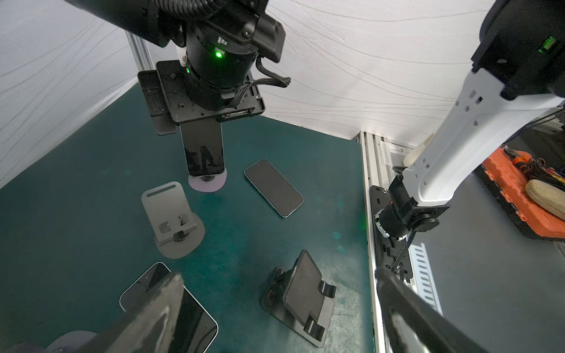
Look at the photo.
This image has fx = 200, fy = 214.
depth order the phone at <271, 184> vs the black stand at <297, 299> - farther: the phone
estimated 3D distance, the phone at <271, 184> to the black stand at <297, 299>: 25.2 cm
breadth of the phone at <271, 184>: 6.8 cm
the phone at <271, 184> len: 14.7 cm
